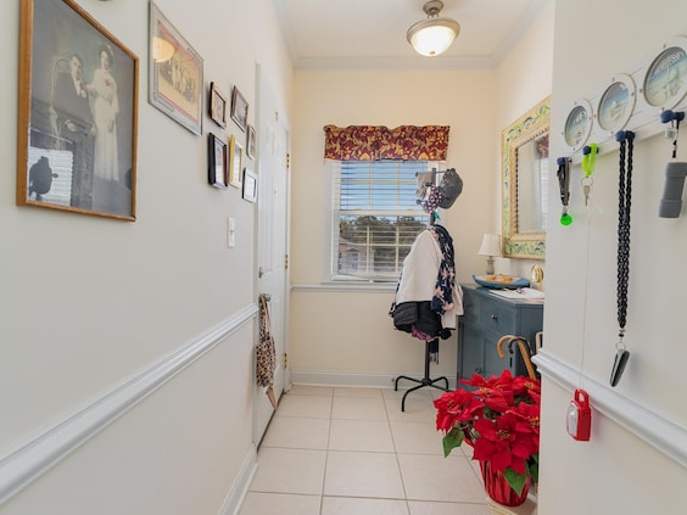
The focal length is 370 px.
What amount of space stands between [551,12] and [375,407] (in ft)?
9.34

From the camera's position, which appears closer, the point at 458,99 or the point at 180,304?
the point at 180,304

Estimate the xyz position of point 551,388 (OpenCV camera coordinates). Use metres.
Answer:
(0.59, 0.37, 1.09)

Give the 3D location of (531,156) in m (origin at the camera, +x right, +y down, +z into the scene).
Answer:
(1.26, -0.68, 2.57)

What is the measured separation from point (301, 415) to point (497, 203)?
7.29ft

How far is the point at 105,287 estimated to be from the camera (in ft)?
2.45

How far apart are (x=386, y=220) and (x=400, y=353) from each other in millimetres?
1138

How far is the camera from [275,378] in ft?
8.77

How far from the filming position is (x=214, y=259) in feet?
4.54

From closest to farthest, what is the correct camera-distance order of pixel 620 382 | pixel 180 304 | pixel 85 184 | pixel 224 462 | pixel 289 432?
pixel 85 184
pixel 620 382
pixel 180 304
pixel 224 462
pixel 289 432

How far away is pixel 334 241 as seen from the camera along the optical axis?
3.24m

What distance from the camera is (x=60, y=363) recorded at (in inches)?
24.5

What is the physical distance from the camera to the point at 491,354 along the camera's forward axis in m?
2.39

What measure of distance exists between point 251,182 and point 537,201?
1.82 m

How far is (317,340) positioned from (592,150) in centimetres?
266

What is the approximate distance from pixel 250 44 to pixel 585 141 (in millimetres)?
1598

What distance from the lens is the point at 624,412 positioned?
767 mm

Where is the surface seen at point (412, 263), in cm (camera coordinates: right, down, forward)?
(48, 4, 266)

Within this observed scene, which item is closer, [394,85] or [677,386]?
[677,386]

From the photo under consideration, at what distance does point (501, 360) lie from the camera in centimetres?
221

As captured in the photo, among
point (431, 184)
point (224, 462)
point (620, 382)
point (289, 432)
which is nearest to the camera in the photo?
point (620, 382)

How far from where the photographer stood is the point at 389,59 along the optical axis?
3108mm

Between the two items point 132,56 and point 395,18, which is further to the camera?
point 395,18
